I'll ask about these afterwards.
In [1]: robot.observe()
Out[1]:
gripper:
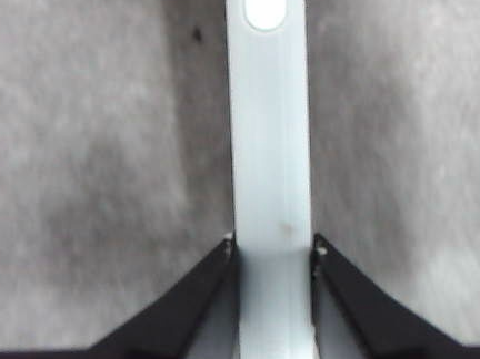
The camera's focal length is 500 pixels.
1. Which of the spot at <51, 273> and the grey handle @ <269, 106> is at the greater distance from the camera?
The spot at <51, 273>.
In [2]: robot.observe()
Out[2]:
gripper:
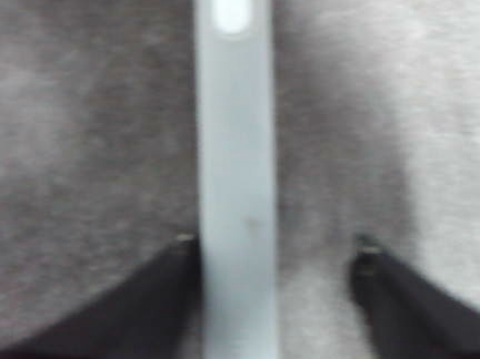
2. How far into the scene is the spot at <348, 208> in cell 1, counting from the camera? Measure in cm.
~14cm.
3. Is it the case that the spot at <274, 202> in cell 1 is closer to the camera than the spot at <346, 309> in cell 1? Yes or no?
No.
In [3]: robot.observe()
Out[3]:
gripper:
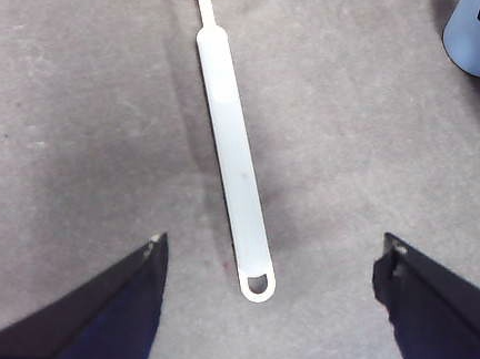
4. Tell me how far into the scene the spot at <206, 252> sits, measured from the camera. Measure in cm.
~29cm.
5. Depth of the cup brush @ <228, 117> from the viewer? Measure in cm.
~29cm.
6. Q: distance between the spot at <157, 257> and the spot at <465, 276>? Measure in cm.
~26cm.
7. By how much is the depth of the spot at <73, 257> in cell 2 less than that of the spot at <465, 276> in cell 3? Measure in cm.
17cm.
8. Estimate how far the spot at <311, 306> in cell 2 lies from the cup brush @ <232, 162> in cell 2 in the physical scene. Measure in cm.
~5cm.
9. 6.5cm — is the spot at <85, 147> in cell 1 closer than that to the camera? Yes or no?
No.
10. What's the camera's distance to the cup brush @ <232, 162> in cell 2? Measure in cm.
~13cm.
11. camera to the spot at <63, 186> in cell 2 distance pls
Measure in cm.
~14cm.
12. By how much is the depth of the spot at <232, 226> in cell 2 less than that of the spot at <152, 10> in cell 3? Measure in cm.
21cm.
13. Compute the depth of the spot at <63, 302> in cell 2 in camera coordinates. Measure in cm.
~13cm.
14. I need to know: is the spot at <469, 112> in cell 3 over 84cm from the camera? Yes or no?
No.
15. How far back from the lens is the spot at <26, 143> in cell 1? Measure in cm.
~14cm.
